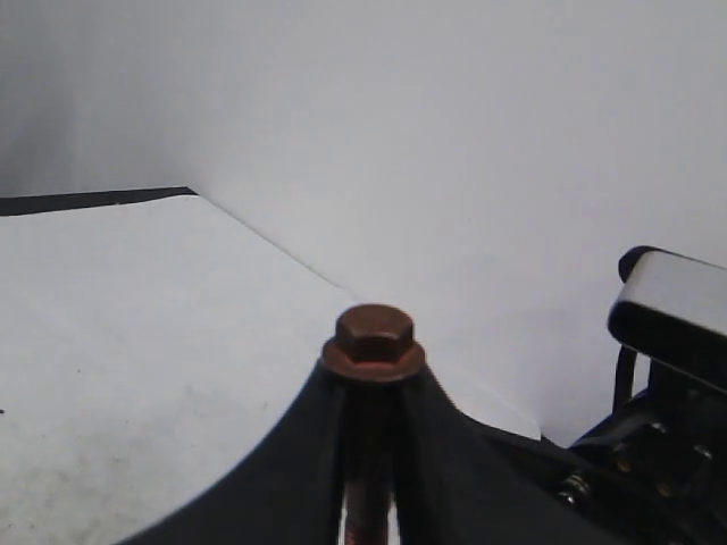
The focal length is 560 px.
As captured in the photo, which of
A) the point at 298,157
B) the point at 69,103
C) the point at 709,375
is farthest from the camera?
the point at 69,103

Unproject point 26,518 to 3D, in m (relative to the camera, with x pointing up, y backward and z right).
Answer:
(-0.157, -0.329, -0.197)

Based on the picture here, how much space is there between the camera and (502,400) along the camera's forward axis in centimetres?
74.1

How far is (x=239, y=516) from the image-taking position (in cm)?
6.3

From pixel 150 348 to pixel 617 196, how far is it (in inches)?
20.55

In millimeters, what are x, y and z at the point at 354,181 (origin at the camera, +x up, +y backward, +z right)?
(94, -780, -13)

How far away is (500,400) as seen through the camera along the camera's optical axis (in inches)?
29.07

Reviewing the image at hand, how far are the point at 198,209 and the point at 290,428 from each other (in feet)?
2.619

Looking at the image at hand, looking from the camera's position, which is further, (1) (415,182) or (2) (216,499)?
(1) (415,182)

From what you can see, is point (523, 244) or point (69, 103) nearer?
point (523, 244)

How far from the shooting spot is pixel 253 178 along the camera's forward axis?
84.5 cm

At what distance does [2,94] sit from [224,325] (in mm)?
738

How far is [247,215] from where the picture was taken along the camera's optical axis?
2.829 ft

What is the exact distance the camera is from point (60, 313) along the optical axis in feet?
1.635

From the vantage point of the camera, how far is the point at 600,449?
179 mm

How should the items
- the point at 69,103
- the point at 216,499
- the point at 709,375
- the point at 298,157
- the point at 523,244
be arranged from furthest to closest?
the point at 69,103
the point at 298,157
the point at 523,244
the point at 709,375
the point at 216,499

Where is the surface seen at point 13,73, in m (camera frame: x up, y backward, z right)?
(0.307, -0.992, -0.616)

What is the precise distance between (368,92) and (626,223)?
1.173 ft

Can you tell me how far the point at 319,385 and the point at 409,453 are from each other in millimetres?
20

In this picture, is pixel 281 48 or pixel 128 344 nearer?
pixel 128 344

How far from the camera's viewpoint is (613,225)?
0.652 meters

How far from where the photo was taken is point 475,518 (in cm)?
6.4

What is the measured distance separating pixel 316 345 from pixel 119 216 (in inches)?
11.84
